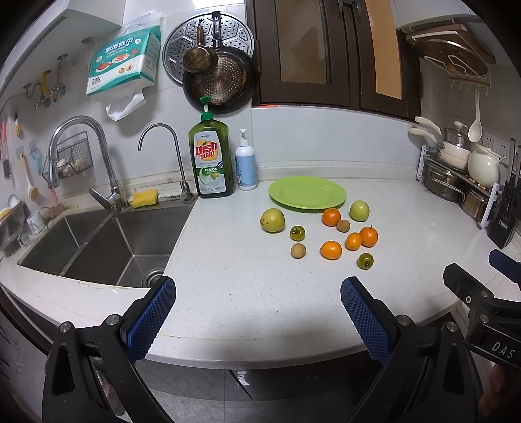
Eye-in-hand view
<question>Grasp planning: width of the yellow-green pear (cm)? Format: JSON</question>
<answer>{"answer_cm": 5.1}</answer>
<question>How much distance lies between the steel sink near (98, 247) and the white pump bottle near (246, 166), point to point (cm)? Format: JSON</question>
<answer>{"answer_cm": 54.3}</answer>
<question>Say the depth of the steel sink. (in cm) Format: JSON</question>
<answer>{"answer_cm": 48.7}</answer>
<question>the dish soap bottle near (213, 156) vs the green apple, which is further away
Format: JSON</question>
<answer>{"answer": "dish soap bottle"}</answer>
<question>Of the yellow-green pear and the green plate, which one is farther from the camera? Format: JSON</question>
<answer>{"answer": "green plate"}</answer>
